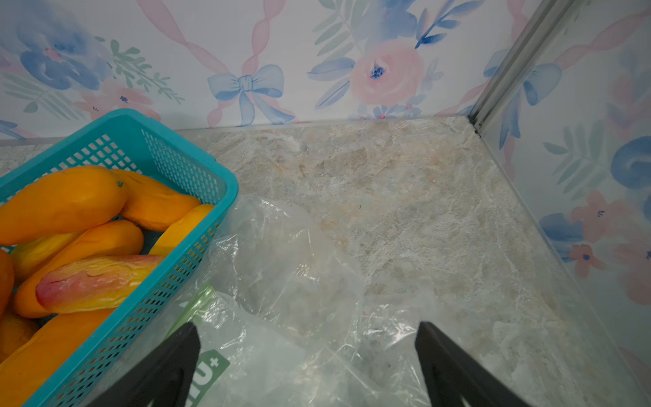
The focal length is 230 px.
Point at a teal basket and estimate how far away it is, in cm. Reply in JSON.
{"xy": [125, 140], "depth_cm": 36.5}
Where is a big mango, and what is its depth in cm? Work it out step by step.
Pixel: (154, 205)
Edges: (139, 224), (158, 182)
Size in the image = sqrt((158 - 139)^2 + (224 - 182)^2) = 46 px
Real size: about 6.8 cm
Distance = focal length * real size / size in the image = 230 * 6.8 / 46 = 34.0 cm
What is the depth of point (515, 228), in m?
0.387
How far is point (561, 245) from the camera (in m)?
0.377
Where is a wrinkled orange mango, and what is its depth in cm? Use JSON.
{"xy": [91, 284], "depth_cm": 24.3}
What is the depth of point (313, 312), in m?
0.314
